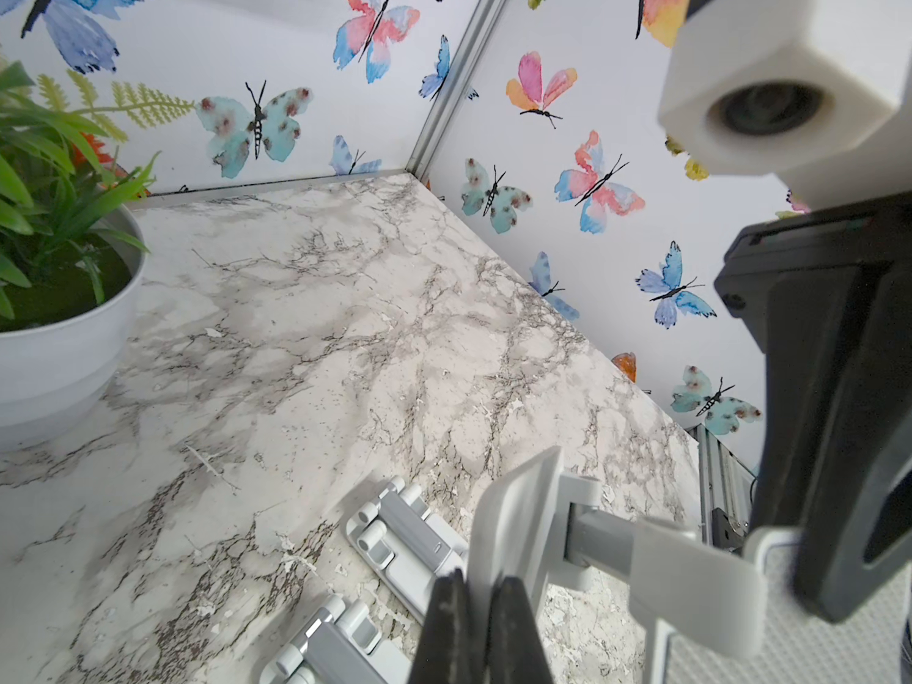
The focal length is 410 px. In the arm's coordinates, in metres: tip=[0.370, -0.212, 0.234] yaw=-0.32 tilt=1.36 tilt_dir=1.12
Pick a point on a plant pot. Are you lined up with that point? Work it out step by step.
Plant pot: pixel (10, 401)
Spot straight below the gripper: (470, 594)
Offset right in the picture ~ -0.167 m
Offset up in the picture ~ 0.098 m
Picture right, in the arm's axes = (cos(yaw), sin(yaw)) = (cos(-0.32), sin(-0.32)) = (0.949, -0.315)
Picture up, in the arm's axes = (-sin(yaw), cos(yaw)) = (0.315, 0.949)
Move = offset right * picture right + offset up * picture up = -0.167 * (0.949, -0.315) + 0.098 * (0.315, 0.949) = (-0.128, 0.146) m
Goal = tip + move = (0.370, -0.212) + (-0.128, 0.146) = (0.242, -0.066) m
Distance to move = sqrt((-0.128)**2 + 0.146**2) = 0.194 m
Lined up (within 0.02 m)? 0.194 >= 0.02, so no
